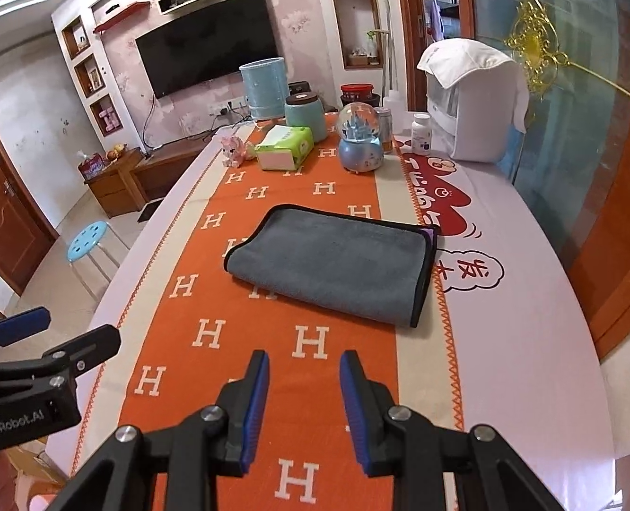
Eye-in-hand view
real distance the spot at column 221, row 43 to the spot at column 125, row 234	172cm.
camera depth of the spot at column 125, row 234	204cm.
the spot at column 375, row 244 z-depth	45cm.
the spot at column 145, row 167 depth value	211cm.
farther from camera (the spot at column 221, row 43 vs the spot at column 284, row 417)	The spot at column 221, row 43.
